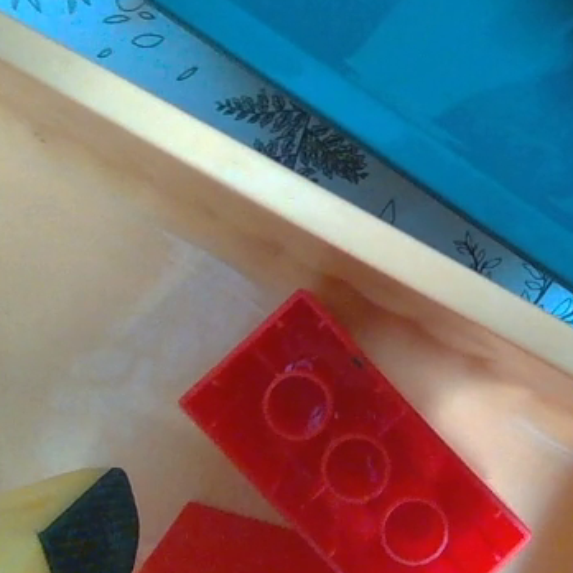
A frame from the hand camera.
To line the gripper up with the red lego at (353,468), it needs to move 0.004 m to the left.
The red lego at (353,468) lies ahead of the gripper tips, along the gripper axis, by 0.020 m.
